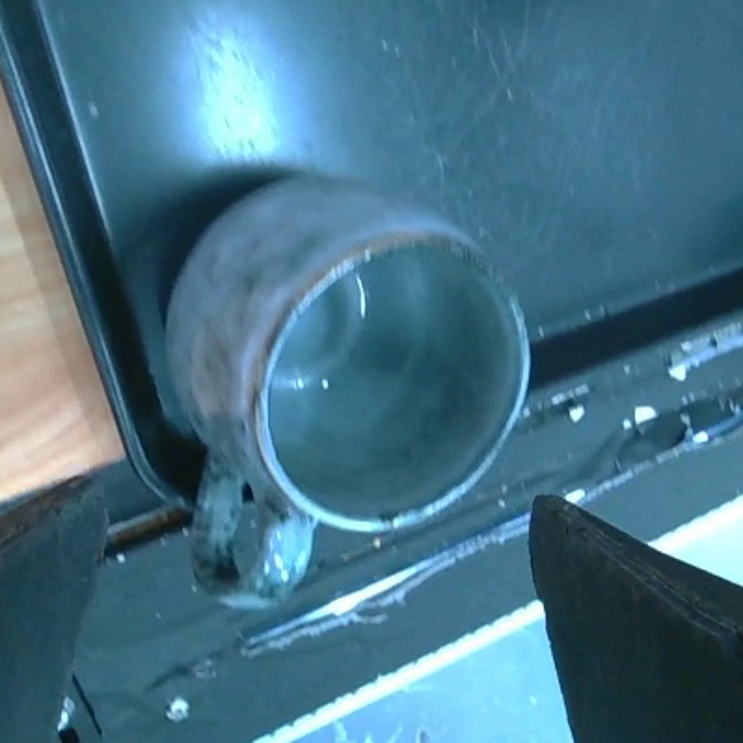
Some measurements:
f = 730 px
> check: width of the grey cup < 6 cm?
No
